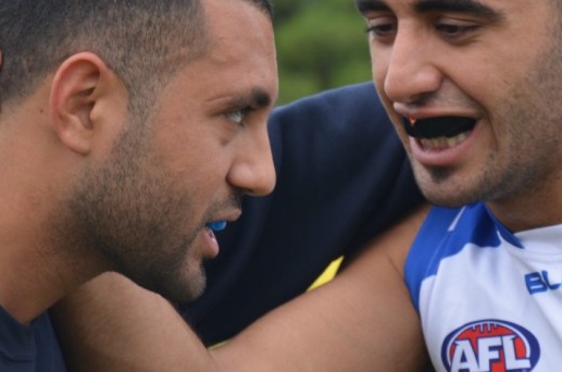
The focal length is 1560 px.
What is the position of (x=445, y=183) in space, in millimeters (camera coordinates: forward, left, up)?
(3282, -347, 6)

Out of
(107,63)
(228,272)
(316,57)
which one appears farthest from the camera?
(316,57)

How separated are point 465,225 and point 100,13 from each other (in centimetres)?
106

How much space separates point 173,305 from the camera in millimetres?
3595

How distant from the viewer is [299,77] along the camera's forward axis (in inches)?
1297

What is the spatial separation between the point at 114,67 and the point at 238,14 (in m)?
0.28

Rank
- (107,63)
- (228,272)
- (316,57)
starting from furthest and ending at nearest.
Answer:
1. (316,57)
2. (228,272)
3. (107,63)

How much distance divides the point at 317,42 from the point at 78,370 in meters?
29.6

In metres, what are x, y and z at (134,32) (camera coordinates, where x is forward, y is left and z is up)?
(2.98, 0.28, 0.29)

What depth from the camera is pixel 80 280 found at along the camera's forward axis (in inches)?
122

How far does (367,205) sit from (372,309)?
0.27 metres

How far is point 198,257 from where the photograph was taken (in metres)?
3.13

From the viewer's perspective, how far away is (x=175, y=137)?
3.01m

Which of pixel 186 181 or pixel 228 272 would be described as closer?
pixel 186 181

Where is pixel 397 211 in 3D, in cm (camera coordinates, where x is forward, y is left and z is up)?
(376, -28, -6)

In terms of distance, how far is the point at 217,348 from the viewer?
3.60 m

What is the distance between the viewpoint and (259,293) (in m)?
3.70

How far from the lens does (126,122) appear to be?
9.78 ft

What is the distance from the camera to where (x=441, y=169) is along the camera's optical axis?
129 inches

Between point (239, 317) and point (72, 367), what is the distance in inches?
20.0

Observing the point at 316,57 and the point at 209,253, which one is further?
the point at 316,57

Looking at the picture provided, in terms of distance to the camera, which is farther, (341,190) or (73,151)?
(341,190)

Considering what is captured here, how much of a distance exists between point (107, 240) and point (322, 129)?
2.87ft
